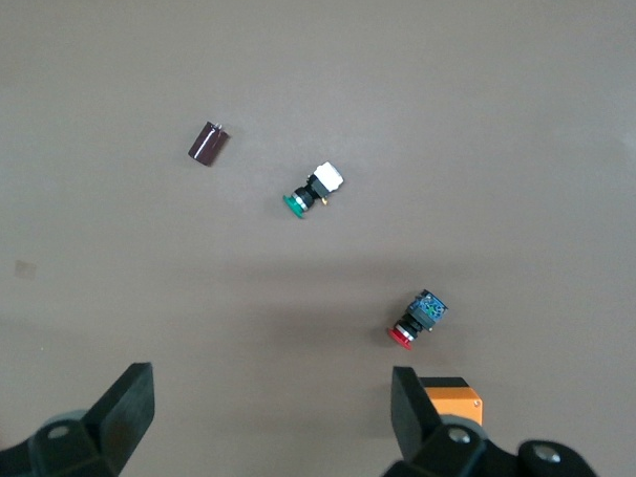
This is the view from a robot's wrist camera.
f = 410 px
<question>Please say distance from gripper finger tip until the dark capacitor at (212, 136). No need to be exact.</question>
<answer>Around 0.42 m</answer>
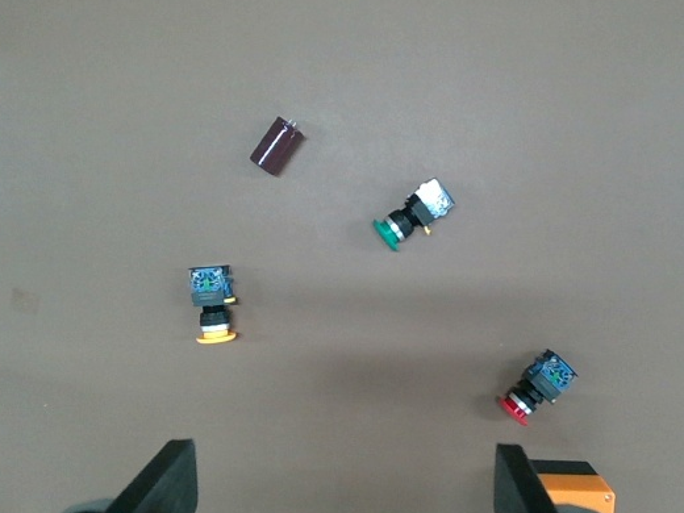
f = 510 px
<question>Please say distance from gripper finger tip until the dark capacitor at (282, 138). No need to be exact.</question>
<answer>Around 0.39 m</answer>
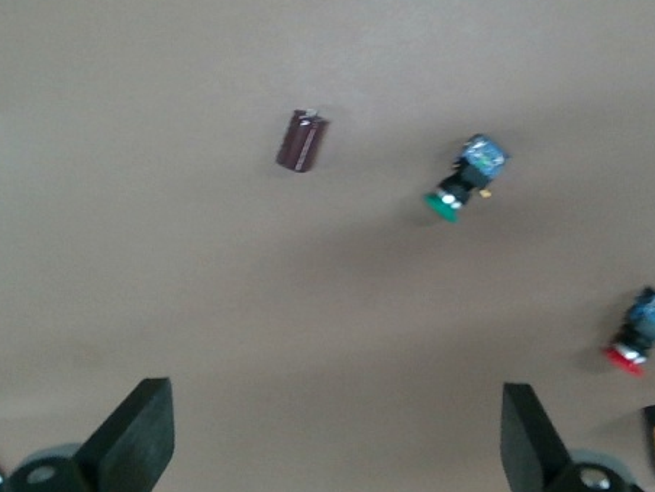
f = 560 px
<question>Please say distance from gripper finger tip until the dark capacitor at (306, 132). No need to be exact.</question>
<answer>Around 0.35 m</answer>
